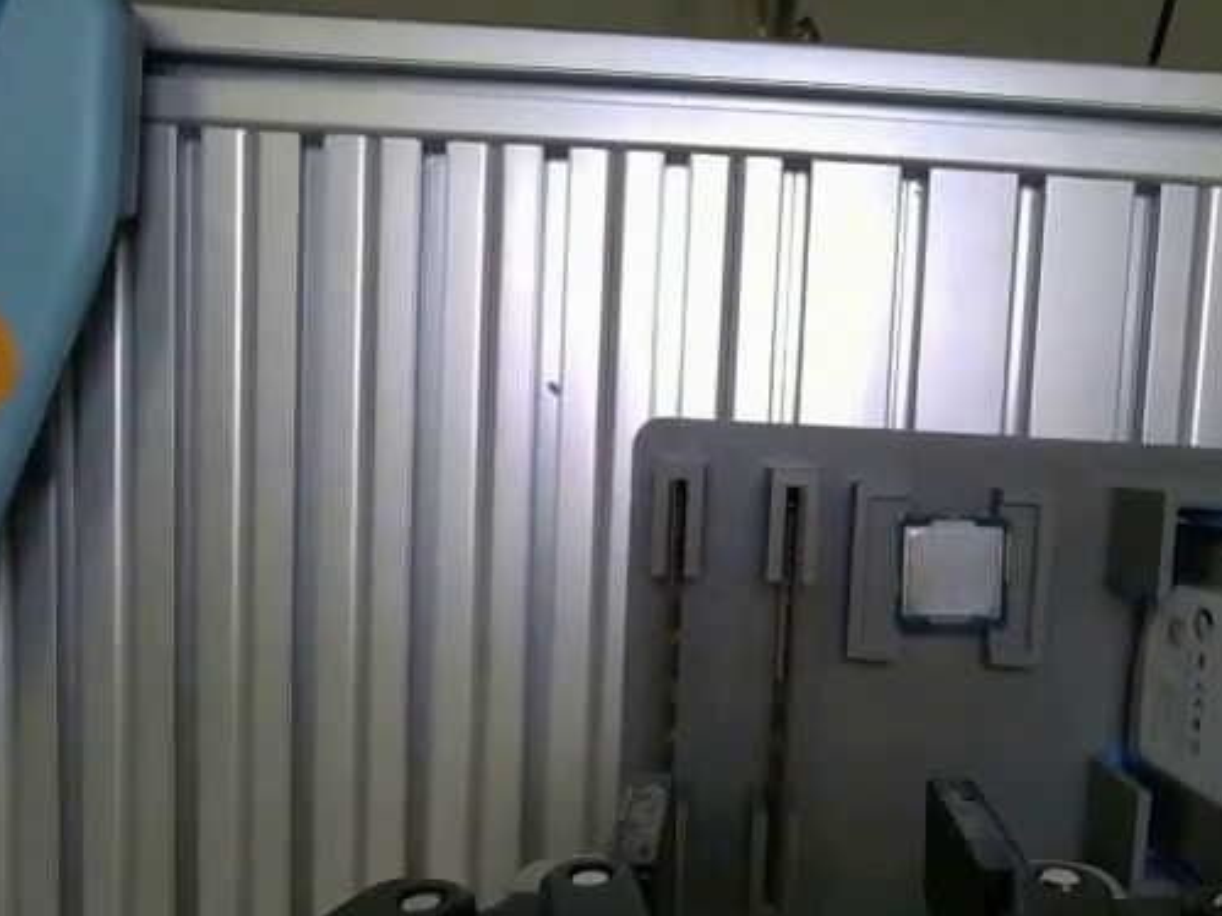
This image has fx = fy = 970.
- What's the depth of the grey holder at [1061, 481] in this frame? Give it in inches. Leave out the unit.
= 12.6
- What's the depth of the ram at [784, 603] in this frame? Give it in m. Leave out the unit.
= 0.316
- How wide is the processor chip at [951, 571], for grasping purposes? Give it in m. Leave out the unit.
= 0.034
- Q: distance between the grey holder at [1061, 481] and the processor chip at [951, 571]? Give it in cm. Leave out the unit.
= 5.0
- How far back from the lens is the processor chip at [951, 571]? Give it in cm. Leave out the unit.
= 31.1
